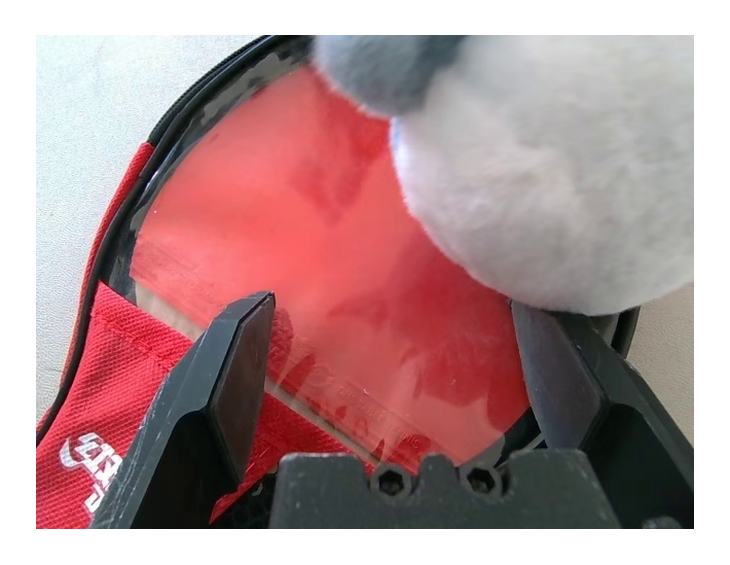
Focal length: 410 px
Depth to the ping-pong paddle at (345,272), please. 0.132 meters
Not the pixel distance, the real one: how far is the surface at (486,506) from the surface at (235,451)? 0.052 meters
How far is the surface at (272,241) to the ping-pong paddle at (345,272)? 0.027 meters
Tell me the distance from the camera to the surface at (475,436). 0.115 meters
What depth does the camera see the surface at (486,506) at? 0.054 meters
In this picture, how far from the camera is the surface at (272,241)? 0.137 meters
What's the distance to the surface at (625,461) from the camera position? 0.075 meters
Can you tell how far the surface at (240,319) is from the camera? 0.094 meters
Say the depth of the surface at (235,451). 0.083 meters
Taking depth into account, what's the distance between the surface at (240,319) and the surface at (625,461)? 0.084 meters
